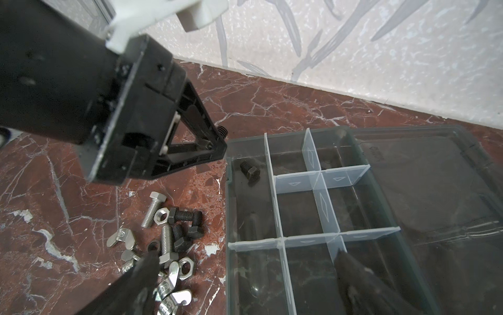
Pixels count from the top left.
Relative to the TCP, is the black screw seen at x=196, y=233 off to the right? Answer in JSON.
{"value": false}
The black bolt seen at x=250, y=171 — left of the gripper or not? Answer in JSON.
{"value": false}
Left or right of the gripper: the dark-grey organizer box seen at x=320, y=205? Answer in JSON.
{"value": "right"}
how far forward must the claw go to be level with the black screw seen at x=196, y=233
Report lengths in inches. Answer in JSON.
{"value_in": 4.6}
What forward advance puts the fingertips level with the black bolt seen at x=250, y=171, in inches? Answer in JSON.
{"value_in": 7.2}
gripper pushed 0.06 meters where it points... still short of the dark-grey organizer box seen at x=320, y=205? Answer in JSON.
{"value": true}
